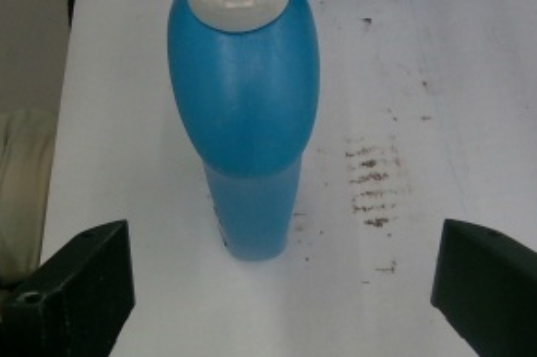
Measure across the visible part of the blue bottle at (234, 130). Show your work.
True span ≈ 4.4 cm
Edge pixels: (186, 130), (311, 130)
Apparent span = 311 − 186 = 125 px
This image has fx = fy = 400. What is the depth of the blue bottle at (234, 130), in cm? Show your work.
Distance = focal length × true span ÷ apparent span = 400 × 4.4 ÷ 125 = 14.1 cm
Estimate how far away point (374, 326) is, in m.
0.260
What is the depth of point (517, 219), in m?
0.278
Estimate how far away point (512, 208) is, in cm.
28.1
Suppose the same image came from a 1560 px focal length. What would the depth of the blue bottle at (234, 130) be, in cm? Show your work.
Distance = focal length × true span ÷ apparent span = 1560 × 4.4 ÷ 125 = 54.9 cm
